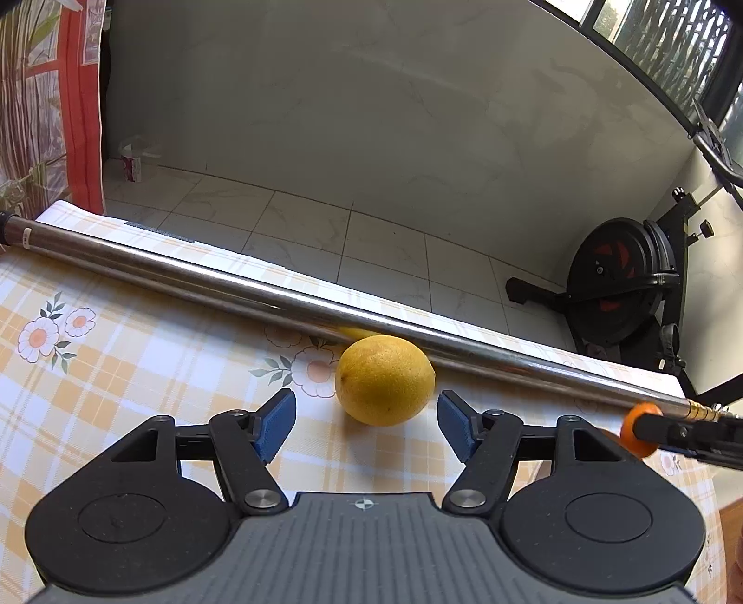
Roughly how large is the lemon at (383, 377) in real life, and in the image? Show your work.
Actual size ≈ 6.0 cm
Endpoints: (334, 375), (435, 381)
Apparent size = sqrt((435 - 334)^2 + (381 - 375)^2) = 101 px
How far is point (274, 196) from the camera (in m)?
1.190
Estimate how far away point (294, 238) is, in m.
1.079
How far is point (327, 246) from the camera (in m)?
1.100
